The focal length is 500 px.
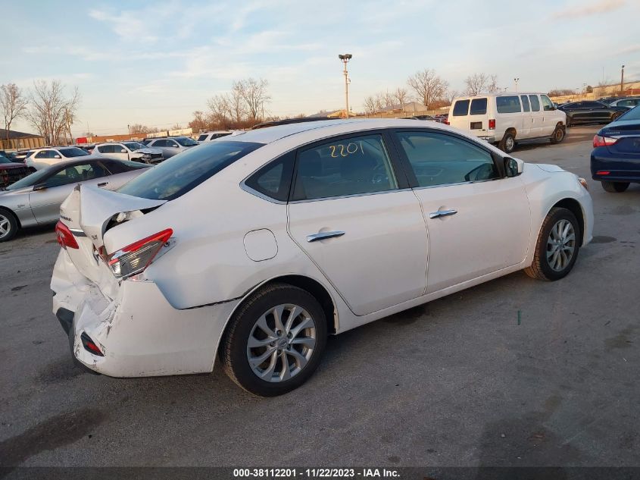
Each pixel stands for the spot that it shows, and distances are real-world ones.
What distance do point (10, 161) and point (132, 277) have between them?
943 inches

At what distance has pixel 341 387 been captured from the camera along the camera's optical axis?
3182mm

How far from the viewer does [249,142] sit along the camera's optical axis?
3.44 meters

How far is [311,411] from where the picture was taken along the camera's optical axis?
2.96 metres

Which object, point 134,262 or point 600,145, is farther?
point 600,145

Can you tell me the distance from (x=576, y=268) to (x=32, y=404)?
16.1 ft

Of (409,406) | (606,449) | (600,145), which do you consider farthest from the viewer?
(600,145)

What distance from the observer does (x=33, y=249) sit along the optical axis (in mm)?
8195

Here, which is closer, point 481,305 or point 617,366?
point 617,366

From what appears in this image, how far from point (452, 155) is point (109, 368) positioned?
9.78ft

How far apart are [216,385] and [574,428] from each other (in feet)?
7.10

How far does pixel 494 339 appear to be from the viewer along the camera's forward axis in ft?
12.1

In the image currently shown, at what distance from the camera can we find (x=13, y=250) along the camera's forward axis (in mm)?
8352

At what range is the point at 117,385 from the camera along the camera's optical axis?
3426mm

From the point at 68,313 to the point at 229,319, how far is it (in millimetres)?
1167

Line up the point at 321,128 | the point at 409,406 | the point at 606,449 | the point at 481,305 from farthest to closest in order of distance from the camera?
the point at 481,305
the point at 321,128
the point at 409,406
the point at 606,449

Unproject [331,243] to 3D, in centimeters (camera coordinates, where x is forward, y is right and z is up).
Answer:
(318, 7, -2)

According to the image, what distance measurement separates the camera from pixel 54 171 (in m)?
9.77

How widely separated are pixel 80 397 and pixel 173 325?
1127 mm

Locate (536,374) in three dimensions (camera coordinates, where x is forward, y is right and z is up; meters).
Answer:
(3.16, 1.38, -0.85)

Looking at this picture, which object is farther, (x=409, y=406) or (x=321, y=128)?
(x=321, y=128)

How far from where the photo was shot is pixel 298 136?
3379 mm

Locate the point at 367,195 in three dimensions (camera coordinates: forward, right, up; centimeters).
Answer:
(344, 33, 31)
